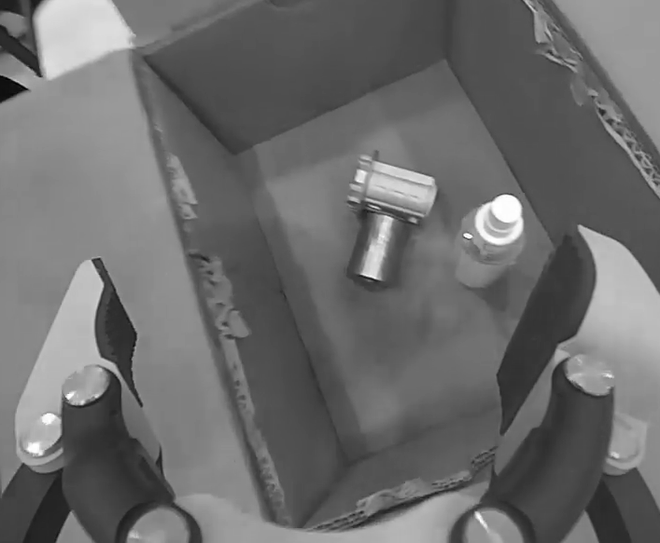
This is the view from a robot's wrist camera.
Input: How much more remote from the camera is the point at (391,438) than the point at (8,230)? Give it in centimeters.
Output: 9
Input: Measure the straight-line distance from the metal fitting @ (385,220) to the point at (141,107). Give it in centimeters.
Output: 18
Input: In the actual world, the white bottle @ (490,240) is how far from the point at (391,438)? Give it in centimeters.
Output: 18
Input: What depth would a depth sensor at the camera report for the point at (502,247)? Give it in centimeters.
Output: 25
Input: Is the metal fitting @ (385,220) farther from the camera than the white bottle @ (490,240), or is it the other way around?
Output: metal fitting
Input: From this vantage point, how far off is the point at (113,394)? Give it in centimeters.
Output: 8
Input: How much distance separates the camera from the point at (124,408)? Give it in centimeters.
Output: 9
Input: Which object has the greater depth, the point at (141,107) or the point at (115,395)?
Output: point at (141,107)
